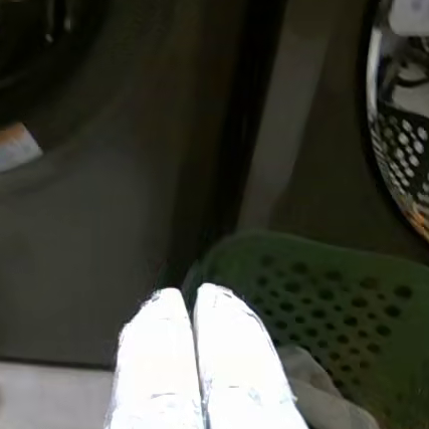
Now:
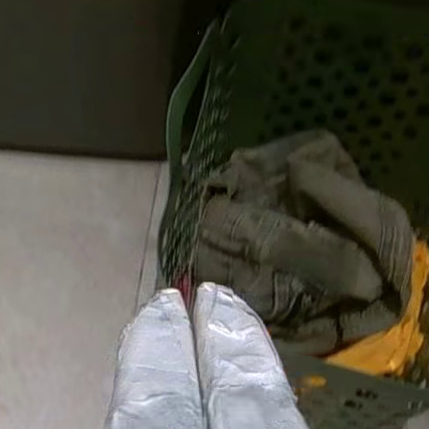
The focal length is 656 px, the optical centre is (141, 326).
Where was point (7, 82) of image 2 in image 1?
[16, 305]
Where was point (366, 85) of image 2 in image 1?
[331, 310]
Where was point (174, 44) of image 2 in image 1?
[163, 275]
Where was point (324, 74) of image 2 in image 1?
[294, 301]
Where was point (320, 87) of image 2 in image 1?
[292, 311]
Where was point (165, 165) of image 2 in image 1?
hidden
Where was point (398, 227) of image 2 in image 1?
out of view
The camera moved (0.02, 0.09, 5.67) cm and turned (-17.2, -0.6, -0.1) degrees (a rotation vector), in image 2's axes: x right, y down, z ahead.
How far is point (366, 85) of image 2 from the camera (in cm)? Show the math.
In image 1: (331, 310)
Lens distortion: small
Without the rotation = (331, 310) rotated by (17.2, 0.6, 0.1) degrees = (349, 105)
Parallax in y = 105 - 85 = 20 px
Pixels from centre = 105 - 326 = -221 px
Depth = (focal length * move down - pixels from centre * move ahead) / parallax = (656 * 0.09 - (-221) * 5.67) / 20 = (59.04 - (-1253.07)) / 20 = 1312.11 / 20 = 65.6 cm
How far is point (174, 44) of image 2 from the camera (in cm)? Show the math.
In image 1: (163, 275)
Lens distortion: small
Without the rotation = (163, 275) rotated by (17.2, 0.6, 0.1) degrees = (172, 66)
Parallax in y = 66 - 44 = 22 px
Pixels from centre = 66 - 326 = -260 px
Depth = (focal length * move down - pixels from centre * move ahead) / parallax = (656 * 0.09 - (-260) * 5.67) / 22 = (59.04 - (-1474.2)) / 22 = 1533.24 / 22 = 69.7 cm
